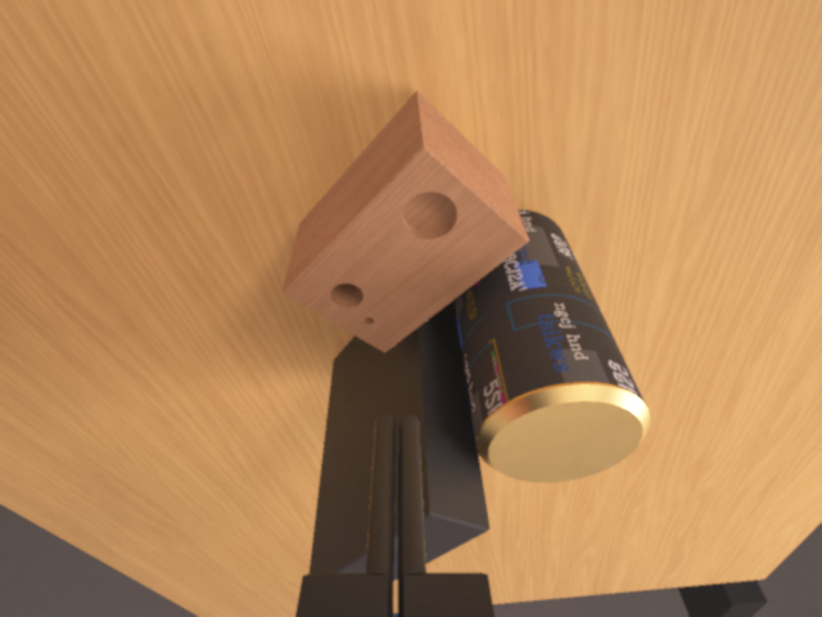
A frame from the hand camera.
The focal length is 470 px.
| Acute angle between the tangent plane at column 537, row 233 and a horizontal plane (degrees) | 90 |
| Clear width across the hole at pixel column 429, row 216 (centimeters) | 2.2 |
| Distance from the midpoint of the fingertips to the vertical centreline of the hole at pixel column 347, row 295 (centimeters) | 3.3 |
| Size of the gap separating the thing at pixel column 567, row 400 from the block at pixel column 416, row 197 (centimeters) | 0.6 |
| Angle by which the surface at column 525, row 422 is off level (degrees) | 1 |
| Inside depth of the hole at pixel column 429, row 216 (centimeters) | 0.6 |
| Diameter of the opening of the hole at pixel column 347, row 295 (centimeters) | 1.5 |
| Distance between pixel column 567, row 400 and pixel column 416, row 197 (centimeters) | 9.4 |
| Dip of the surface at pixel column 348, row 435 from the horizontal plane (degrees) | 90 |
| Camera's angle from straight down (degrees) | 43 |
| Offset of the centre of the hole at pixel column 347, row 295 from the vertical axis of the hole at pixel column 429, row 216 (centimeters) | 5.4 |
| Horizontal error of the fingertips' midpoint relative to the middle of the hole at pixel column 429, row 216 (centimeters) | 2.1 |
